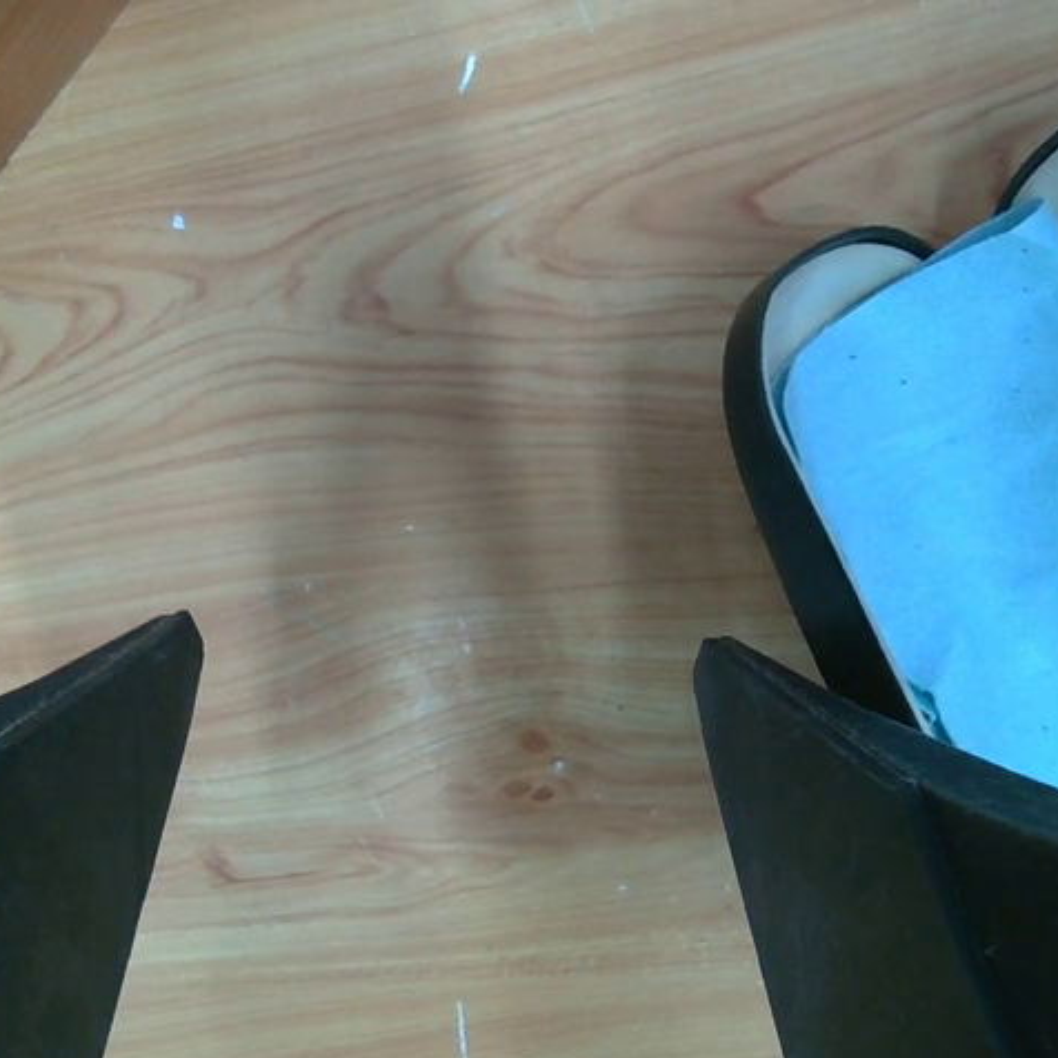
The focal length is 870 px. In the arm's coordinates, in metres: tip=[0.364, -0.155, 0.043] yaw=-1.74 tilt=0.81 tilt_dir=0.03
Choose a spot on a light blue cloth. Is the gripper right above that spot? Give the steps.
Light blue cloth: pixel (963, 416)
Going straight down, the gripper lands at: (471, 622)
Error right in the picture ≈ 0.083 m
Error up in the picture ≈ 0.041 m
Picture right, in the arm's axes = (cos(yaw), sin(yaw)) = (cos(-1.74), sin(-1.74)) = (-0.168, -0.986)
Picture up, in the arm's axes = (-sin(yaw), cos(yaw)) = (0.986, -0.168)
Move = error right × picture right + error up × picture up = 0.083 × (-0.168, -0.986) + 0.041 × (0.986, -0.168) = (0.026, -0.089) m
Goal = tip + move = (0.364, -0.155) + (0.026, -0.089) = (0.390, -0.244) m
Length of the move = √(0.026² + (-0.089)²) = 0.093 m
Lined up (within 0.02 m)? 0.093 ≥ 0.02, so no
